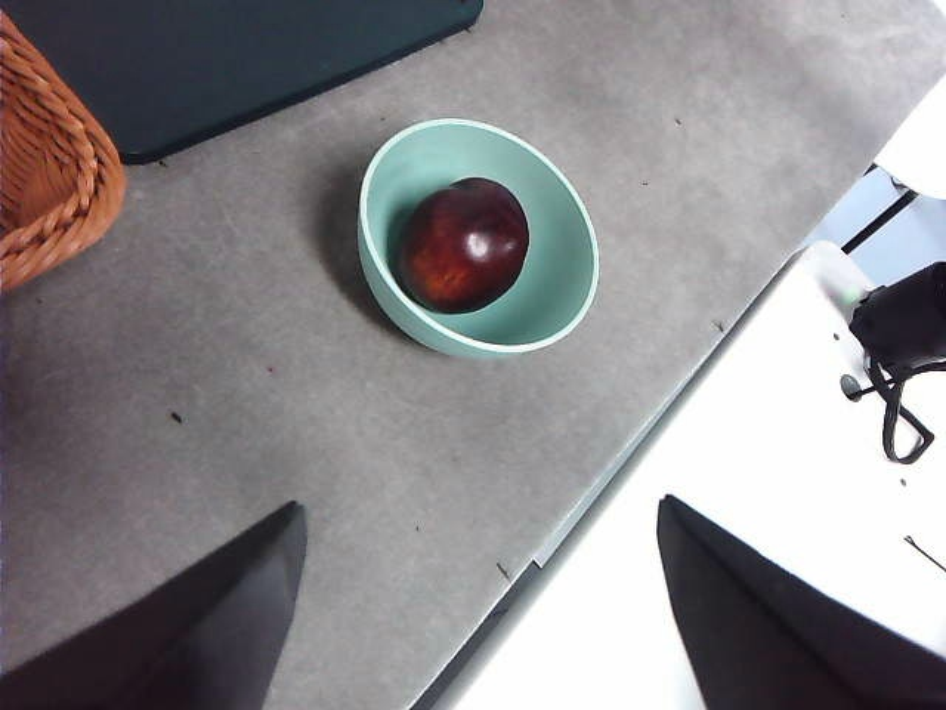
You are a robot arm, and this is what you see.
Decreasing the gripper's distance from the bowl @ (432, 154) requires a lateral move to the left.
The translation of the bowl @ (432, 154) that puts it where the wicker basket @ (61, 169) is, in camera coordinates, is 125 mm left, 34 mm down and 95 mm back.
